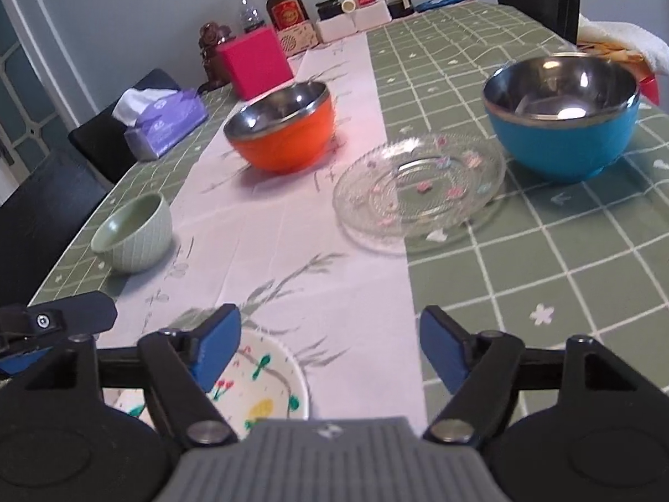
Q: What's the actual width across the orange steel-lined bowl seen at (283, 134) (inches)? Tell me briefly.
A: 4.5 inches
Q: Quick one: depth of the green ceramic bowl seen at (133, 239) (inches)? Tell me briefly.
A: About 14.6 inches from the camera.
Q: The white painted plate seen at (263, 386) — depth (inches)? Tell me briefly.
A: Depth: 9.0 inches.
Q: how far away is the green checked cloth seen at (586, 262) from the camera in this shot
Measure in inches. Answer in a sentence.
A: It's roughly 8.7 inches from the lens.
